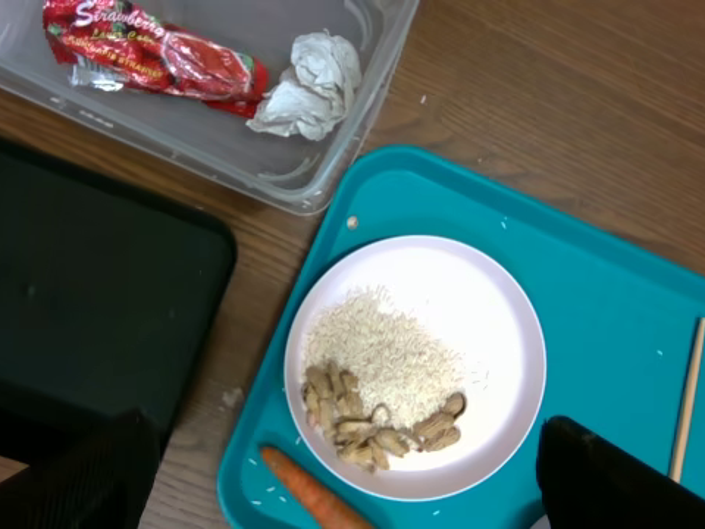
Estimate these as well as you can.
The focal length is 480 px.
- sideways move to the red snack wrapper at x=128, y=52 (cm): 14 to the left
- Wrist image vertical direction from the tool axis for the red snack wrapper at x=128, y=52: up
- the red snack wrapper at x=128, y=52 along-axis offset from fingertips (cm): 26
